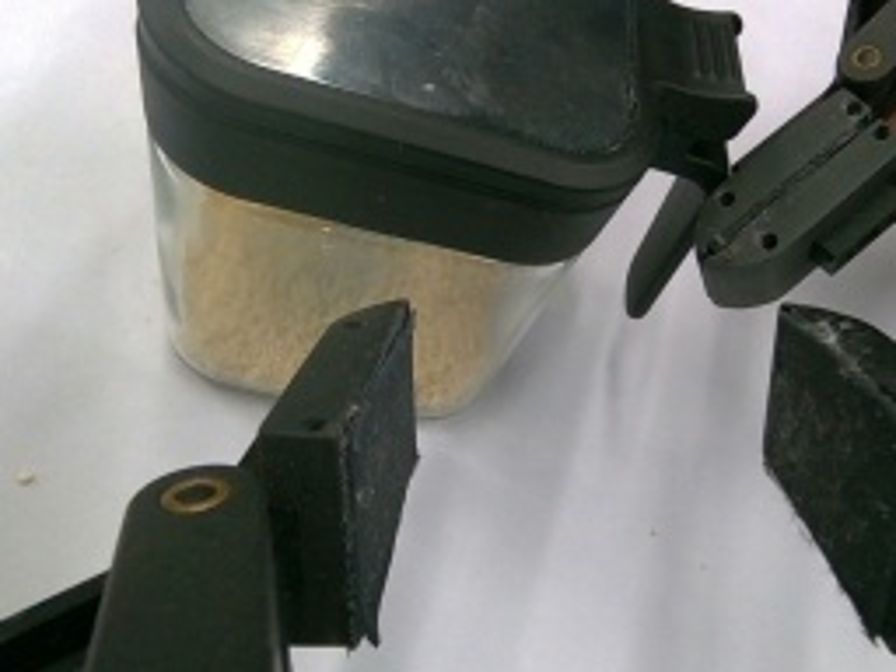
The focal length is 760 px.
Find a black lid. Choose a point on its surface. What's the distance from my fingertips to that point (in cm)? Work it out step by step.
Where the fingertips would meet: pixel (585, 363), depth ≈ 11.2 cm
Black lid: pixel (397, 75), depth ≈ 10.3 cm
Forward = object depth - fingertip depth = 10.3 - 11.2 = -0.9 cm
Right of the fingertips ≈ -2.6 cm
Down from the fingertips ≈ -3.9 cm
Total distance = √(forward² + right² + down²) = √((-0.9)² + (-2.6)² + (-3.9)²) = 4.8 cm
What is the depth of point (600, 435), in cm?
19.0
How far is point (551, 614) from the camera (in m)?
0.164
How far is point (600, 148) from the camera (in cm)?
10.9
